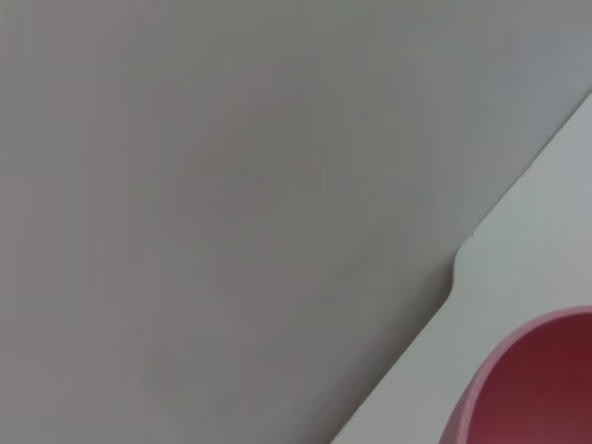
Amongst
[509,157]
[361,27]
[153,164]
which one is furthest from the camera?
[509,157]

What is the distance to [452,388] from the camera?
1.357 ft

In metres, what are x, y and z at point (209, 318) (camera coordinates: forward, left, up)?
(0.355, 0.051, -0.060)

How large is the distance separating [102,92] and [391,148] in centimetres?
22.2

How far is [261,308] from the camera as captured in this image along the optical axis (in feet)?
1.251

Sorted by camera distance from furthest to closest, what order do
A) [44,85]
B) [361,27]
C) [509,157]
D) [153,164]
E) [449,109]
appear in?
[509,157], [449,109], [361,27], [153,164], [44,85]

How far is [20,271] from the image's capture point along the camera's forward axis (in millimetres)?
276

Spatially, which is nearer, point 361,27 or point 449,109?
point 361,27

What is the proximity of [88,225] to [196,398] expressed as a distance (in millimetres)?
141

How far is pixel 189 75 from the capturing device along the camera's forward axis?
305 millimetres

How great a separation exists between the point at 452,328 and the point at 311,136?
202mm

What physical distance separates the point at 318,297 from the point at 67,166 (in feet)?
0.676

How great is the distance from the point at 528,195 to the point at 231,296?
1.030 feet

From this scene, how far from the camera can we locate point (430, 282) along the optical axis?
0.497 m

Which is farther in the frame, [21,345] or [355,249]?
[355,249]

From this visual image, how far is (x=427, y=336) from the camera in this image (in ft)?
1.509

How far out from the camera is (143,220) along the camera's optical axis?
0.310 metres

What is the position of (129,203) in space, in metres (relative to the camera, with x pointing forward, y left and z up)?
(0.302, 0.085, 0.011)

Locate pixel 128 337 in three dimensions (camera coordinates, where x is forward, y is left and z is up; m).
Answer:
(0.323, 0.092, -0.064)

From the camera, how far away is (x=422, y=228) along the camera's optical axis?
18.65 inches

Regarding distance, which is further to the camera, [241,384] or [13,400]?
[241,384]

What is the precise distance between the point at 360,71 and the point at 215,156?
0.408 ft

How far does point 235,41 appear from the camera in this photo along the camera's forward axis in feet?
1.044
